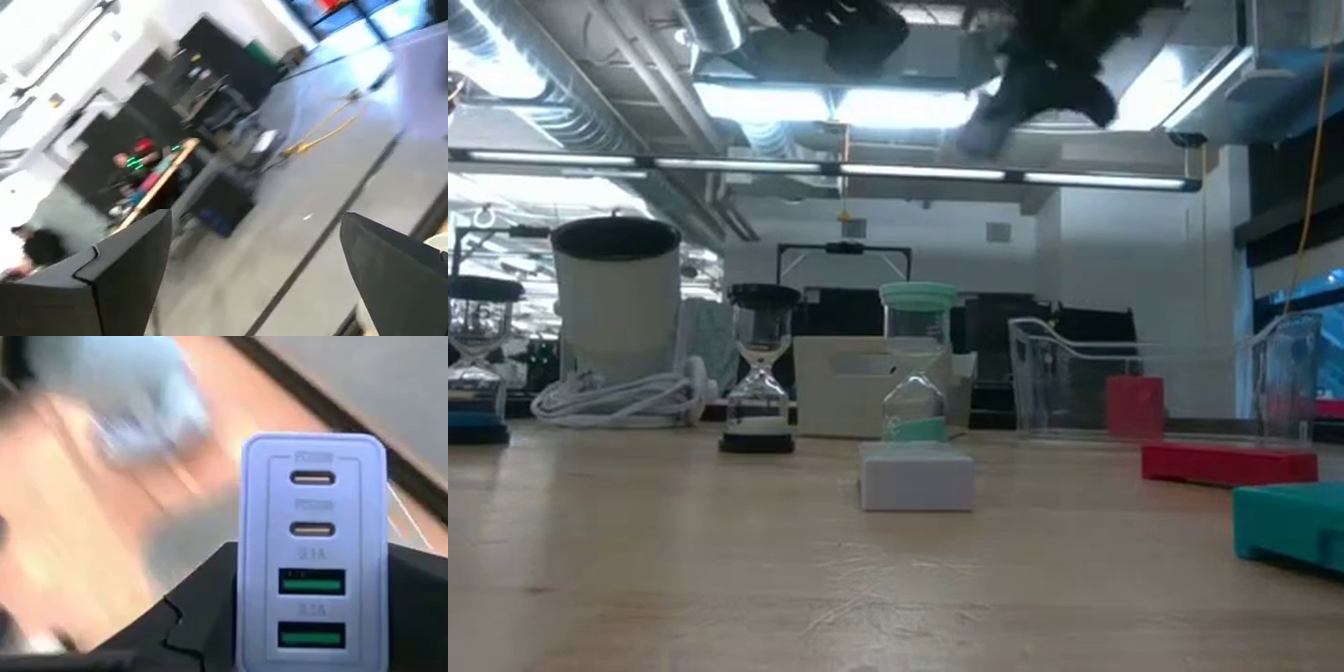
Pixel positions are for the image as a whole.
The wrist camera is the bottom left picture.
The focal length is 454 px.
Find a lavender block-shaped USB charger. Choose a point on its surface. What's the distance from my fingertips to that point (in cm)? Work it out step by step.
Where the fingertips would meet: at (306, 564), depth ≈ 10.9 cm
Lavender block-shaped USB charger: at (315, 557), depth ≈ 8.2 cm
Ahead = object depth − fingertip depth = 8.2 − 10.9 = -2.7 cm
Right of the fingertips ≈ -0.1 cm
Down from the fingertips ≈ -0.6 cm
Straight-line distance = √(ahead² + right² + down²) = √((-2.7)² + (-0.1)² + (-0.6)²) = 2.8 cm
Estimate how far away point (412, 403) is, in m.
1.502
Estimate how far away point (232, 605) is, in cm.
7.9
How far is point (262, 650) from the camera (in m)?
0.080
